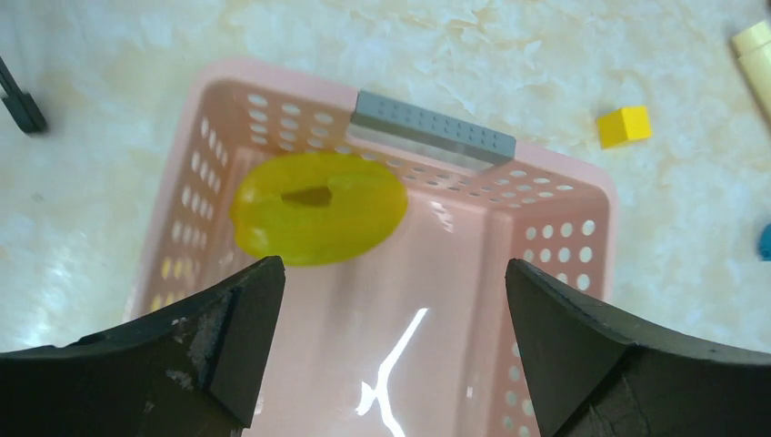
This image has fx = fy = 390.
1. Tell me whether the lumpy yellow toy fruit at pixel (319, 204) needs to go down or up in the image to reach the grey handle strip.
up
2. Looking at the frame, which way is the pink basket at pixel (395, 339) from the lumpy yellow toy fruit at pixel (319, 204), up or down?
down
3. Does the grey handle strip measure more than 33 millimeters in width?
no
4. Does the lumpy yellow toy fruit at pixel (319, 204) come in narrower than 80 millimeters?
yes
